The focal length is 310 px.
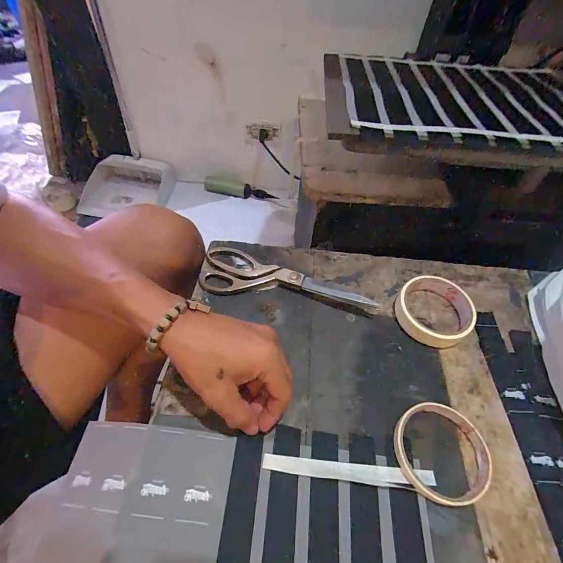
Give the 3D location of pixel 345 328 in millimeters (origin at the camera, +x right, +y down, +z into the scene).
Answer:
(78, 57, 375)

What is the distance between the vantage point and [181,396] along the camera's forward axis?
312 mm

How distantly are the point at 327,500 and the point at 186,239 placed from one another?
333 mm

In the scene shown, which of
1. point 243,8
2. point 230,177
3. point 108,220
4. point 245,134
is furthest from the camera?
point 230,177

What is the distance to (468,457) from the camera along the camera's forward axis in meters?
0.30

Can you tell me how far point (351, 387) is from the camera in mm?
334

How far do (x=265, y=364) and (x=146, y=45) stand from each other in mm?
1062

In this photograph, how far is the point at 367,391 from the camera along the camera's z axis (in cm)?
33.1

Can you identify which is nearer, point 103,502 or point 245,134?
point 103,502

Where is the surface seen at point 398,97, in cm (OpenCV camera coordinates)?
(15.1, -23.7, 39.4)

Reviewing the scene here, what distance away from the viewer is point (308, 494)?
279mm

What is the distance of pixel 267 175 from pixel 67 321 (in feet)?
2.97

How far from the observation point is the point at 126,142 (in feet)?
3.39

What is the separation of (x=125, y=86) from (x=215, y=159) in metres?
0.36

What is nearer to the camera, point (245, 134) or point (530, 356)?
point (530, 356)

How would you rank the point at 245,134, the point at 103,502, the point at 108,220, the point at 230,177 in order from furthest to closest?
the point at 230,177
the point at 245,134
the point at 108,220
the point at 103,502

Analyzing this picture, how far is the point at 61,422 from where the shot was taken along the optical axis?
346 millimetres

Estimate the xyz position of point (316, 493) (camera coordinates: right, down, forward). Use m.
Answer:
(0.032, 0.194, 0.281)

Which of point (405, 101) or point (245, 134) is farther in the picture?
point (245, 134)

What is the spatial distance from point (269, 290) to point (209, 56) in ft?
2.47

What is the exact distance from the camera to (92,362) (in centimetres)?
36.3

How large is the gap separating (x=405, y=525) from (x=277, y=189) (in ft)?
3.47

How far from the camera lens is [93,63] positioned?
33.33 inches
